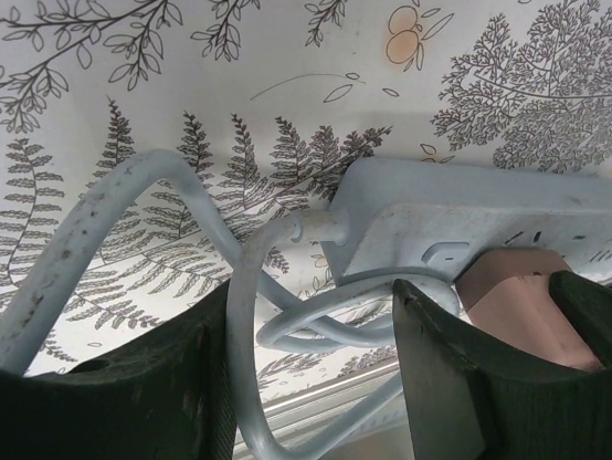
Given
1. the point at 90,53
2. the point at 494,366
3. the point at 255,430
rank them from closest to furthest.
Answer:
the point at 494,366 → the point at 90,53 → the point at 255,430

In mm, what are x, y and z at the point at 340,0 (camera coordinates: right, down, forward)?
(9, -57, 106)

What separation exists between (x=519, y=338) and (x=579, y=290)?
29 millimetres

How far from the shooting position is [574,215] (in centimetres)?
16.0

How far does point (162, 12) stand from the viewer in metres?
0.094

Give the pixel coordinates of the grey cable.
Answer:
(101, 230)

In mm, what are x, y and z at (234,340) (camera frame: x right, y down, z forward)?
(-19, 29, 115)

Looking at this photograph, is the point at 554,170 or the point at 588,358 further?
the point at 554,170

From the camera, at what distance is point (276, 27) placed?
105 millimetres

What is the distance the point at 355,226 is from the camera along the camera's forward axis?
5.27 inches

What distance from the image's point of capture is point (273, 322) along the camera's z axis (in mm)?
148

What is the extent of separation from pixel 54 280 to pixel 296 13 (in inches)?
3.12

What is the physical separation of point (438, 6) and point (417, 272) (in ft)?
0.278

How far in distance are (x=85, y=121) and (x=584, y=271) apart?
0.697 feet

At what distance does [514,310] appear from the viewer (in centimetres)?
14.4

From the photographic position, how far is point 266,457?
121 mm

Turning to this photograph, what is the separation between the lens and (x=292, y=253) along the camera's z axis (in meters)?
0.171

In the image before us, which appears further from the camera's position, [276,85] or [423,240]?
[423,240]
